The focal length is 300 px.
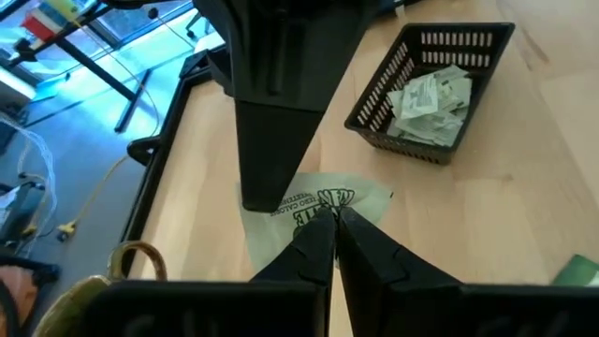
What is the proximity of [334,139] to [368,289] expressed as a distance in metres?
0.322

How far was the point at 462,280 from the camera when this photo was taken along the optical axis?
246mm

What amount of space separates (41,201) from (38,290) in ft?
3.513

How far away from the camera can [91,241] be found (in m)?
2.092

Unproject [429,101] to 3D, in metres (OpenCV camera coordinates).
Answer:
(0.130, -0.072, 0.310)

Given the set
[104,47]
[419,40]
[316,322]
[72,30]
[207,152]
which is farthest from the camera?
[104,47]

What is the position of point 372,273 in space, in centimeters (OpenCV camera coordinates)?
(1.6, 2.3, 6.8)

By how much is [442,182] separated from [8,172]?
185.77 inches

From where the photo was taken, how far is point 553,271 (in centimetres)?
22.3

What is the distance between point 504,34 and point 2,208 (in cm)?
365.7

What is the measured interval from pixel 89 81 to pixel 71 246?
2648 mm

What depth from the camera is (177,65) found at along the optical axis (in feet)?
9.825

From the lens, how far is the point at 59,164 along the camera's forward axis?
2.998 metres

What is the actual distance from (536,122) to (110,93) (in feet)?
12.983

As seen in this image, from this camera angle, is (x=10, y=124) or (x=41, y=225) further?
(x=10, y=124)

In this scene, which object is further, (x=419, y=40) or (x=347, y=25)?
(x=419, y=40)

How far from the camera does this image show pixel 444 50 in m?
0.344

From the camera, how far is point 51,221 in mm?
2473

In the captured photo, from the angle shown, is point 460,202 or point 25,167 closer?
point 460,202

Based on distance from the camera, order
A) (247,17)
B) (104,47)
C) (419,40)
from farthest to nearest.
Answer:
(104,47)
(419,40)
(247,17)

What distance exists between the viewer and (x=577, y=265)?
218 mm

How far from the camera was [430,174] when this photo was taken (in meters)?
0.305

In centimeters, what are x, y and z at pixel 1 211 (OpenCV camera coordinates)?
(-258.4, 33.8, 257.8)
